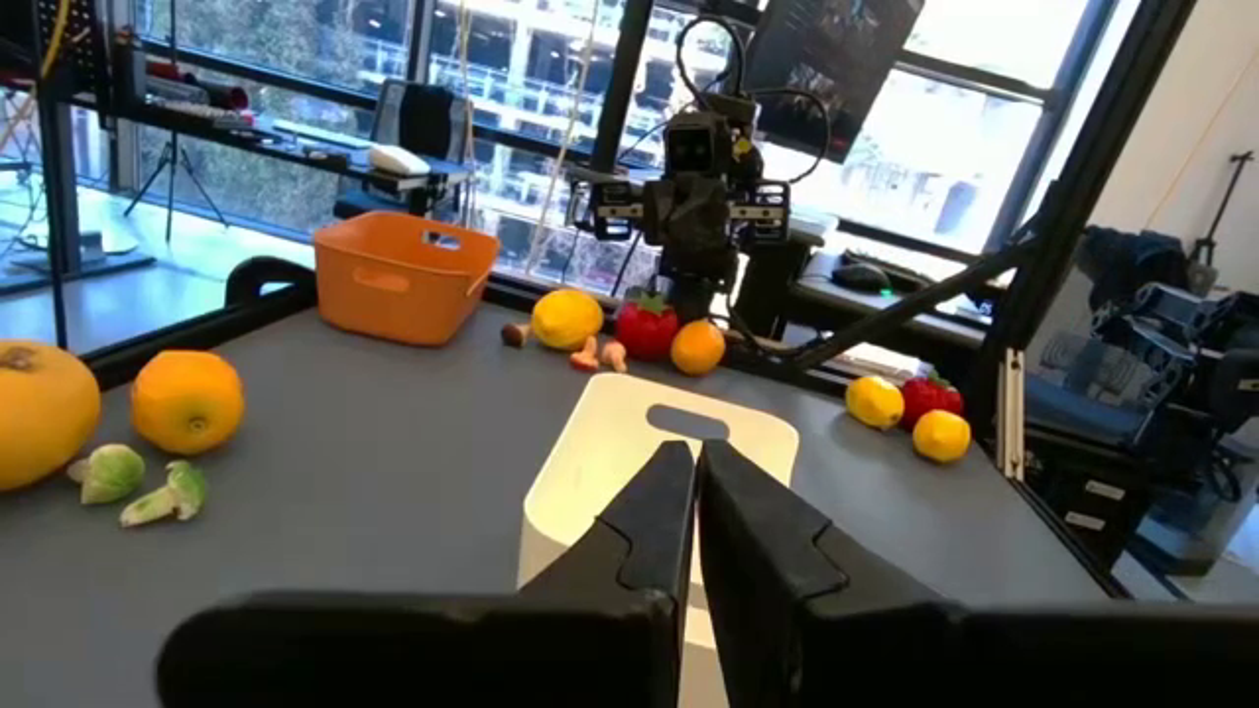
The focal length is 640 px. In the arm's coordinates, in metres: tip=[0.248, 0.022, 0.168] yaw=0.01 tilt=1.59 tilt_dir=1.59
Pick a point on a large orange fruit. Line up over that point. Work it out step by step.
Large orange fruit: at (50, 392)
Going straight down, the gripper lands: below the picture
Offset right in the picture ≈ -0.267 m
Offset up in the picture ≈ 0.181 m
Picture right, in the arm's axes = (cos(yaw), sin(yaw)) = (cos(0.01), sin(0.01)) = (1.000, 0.010)
Picture up, in the arm's axes = (-sin(yaw), cos(yaw)) = (-0.010, 1.000)
Move = offset right * picture right + offset up * picture up = -0.267 * (1.000, 0.010) + 0.181 * (-0.010, 1.000) = (-0.269, 0.178) m
Goal = tip + move = (0.248, 0.022) + (-0.269, 0.178) = (-0.021, 0.200) m
Distance to move = sqrt((-0.269)^2 + 0.178^2) = 0.323 m
Lined up before moving (within 0.02 m)? 0.323 >= 0.02, so no
